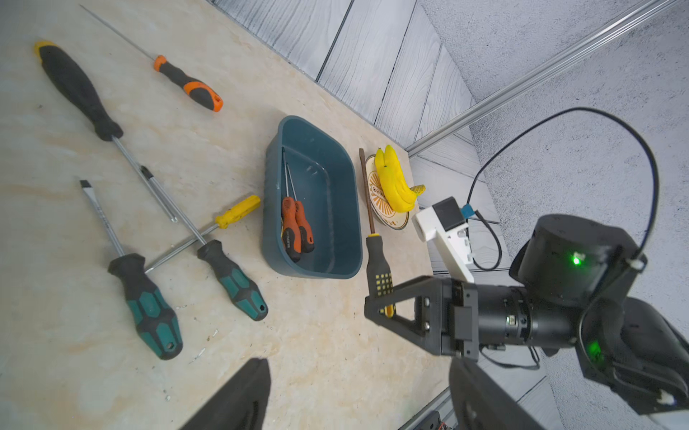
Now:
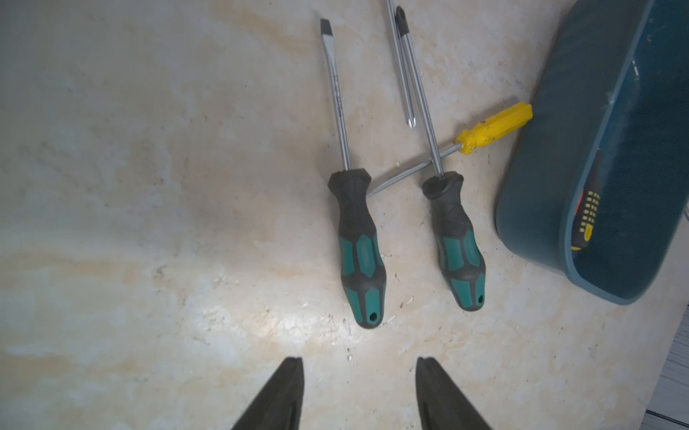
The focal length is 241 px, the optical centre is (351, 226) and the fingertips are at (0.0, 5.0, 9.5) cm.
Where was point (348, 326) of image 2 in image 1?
[159, 371]
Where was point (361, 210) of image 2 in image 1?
[139, 277]
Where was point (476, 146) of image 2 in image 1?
[228, 223]
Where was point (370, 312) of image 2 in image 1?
[166, 342]
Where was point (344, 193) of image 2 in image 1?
[121, 271]
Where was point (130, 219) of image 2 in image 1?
out of view
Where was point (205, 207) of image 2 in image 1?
out of view
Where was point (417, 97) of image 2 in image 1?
[171, 206]
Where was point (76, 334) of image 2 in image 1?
out of view
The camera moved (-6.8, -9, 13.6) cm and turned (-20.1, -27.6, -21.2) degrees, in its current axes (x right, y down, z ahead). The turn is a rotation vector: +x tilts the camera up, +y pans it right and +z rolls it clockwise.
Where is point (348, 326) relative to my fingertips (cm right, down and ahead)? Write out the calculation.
Same point in image 1: (159, 371)
Lens distortion: small
With the camera's turn undone = (159, 371) rotated by (20.1, 27.6, 21.2) degrees = (297, 218)
Disparity in y = 218 − 326 = -108 px
Pixels from centre = 218 − 226 = -8 px
Depth = (focal length × move down − pixels from centre × move ahead) / disparity = (241 × (-9) − (-8) × 13.6) / (-108) = (-2169 − (-108.8)) / (-108) = -2060.2 / (-108) = 19.1 cm
Right of the camera ≈ -0.3 cm
Down from the camera ≈ 7.4 cm
From the fingertips = (right, down, depth) − fingertips = (-0.3, 7.4, 19.1) − (0.0, 5.0, 9.5) = (-0.3, 2.4, 9.6) cm
If I closed now, would that point be between the fingertips? no
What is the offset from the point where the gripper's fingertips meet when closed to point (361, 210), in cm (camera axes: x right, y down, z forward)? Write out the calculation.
Same point in image 1: (139, 277)
Lens distortion: small, but non-square pixels can throw off triangulation
Depth ≈ 14.7 cm
Right of the camera = (x − centre x) × depth / focal length = (361 − 351) × 14.7 / 241 = 0.6 cm
Down from the camera = (y − centre y) × depth / focal length = (210 − 226) × 14.7 / 241 = -1.0 cm
From the fingertips = (right, down, depth) − fingertips = (0.6, -1.0, 14.7) − (0.0, 5.0, 9.5) = (0.6, -6.0, 5.2) cm
If I closed now, would that point be between the fingertips? no
